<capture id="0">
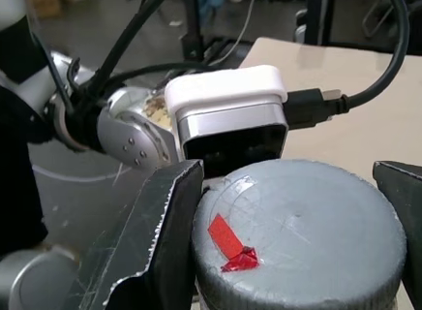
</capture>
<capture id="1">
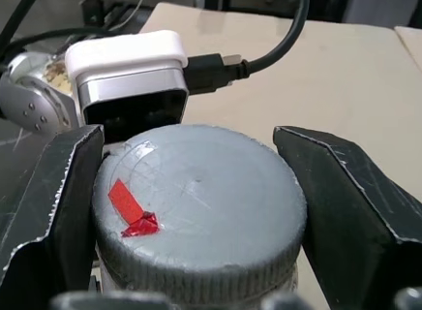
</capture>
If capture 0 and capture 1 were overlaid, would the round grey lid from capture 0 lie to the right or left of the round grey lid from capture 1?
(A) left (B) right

(B) right

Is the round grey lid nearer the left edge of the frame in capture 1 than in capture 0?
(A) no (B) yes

(B) yes

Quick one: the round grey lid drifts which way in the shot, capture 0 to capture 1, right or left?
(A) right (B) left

(B) left

